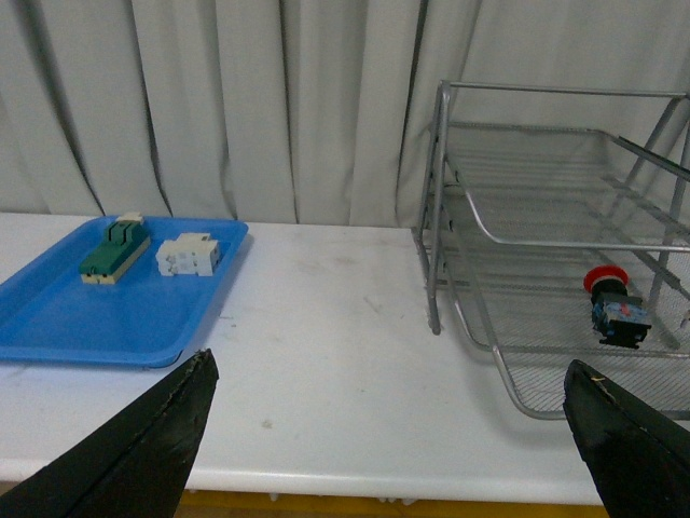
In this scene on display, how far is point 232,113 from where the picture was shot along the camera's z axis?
634 mm

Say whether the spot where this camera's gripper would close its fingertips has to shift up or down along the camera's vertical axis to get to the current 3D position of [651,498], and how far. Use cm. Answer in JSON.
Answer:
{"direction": "down", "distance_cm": 1.9}

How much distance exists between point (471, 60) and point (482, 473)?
20.28 inches

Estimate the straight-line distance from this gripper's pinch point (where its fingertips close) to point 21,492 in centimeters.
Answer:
6.9

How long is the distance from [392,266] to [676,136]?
0.417 metres

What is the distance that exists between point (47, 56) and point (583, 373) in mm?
776

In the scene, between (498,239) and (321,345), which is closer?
(498,239)

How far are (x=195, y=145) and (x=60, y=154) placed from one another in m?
0.224

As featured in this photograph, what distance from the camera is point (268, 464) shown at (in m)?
0.360

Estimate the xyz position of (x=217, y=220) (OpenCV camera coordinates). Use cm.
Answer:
(-21.1, -7.4, 71.1)

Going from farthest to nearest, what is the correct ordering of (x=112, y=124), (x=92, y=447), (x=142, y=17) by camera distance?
(x=112, y=124), (x=142, y=17), (x=92, y=447)

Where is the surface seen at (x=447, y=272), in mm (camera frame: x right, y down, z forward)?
(132, 9, 550)

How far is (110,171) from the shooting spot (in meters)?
0.696

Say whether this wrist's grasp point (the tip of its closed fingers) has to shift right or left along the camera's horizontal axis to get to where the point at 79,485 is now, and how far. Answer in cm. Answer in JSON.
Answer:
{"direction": "left", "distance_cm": 4.7}

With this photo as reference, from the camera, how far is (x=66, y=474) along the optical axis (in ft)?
0.207

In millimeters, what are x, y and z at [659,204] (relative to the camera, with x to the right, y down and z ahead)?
(406, -79, 550)

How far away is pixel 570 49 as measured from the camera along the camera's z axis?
22.75 inches

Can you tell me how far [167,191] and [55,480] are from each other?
71.7cm

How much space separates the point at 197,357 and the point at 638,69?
72.5 cm

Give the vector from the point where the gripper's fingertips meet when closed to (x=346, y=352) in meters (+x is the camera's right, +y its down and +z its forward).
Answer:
(-0.007, 0.076, 0.381)

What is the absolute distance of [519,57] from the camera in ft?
1.924

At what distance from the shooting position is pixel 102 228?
697 mm

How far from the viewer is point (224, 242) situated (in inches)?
26.70

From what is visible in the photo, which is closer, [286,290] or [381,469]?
[381,469]

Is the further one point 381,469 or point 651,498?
point 381,469

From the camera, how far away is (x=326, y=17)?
56.6 cm

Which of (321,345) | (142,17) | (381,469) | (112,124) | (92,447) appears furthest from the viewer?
(112,124)
